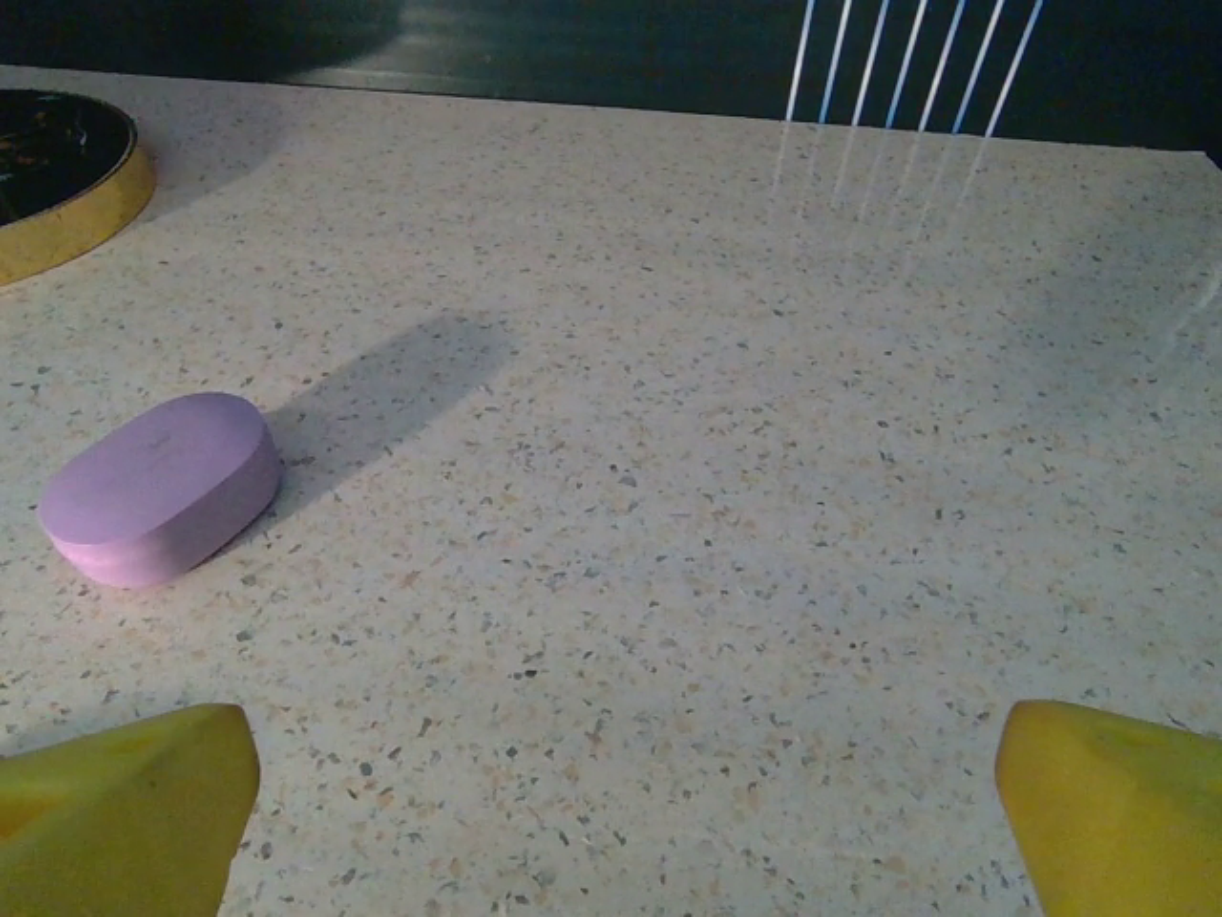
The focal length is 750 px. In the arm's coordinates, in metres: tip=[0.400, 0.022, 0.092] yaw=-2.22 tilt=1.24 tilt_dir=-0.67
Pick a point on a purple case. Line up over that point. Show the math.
Purple case: at (163, 491)
Spot straight below the gripper: below the image
Error right in the image: about -0.114 m
Error up in the image: about 0.088 m
Image right, in the arm's axes = (cos(yaw), sin(yaw)) = (cos(-2.22), sin(-2.22)) = (-0.605, -0.797)
Image up, in the arm's axes = (-sin(yaw), cos(yaw)) = (0.797, -0.605)
Move = error right * image right + error up * image up = -0.114 * (-0.605, -0.797) + 0.088 * (0.797, -0.605) = (0.139, 0.038) m
Goal = tip + move = (0.400, 0.022) + (0.139, 0.038) = (0.539, 0.060) m
Distance to move = sqrt(0.139^2 + 0.038^2) = 0.144 m
Lined up to begin with (within 0.02 m)? 0.144 >= 0.02, so no
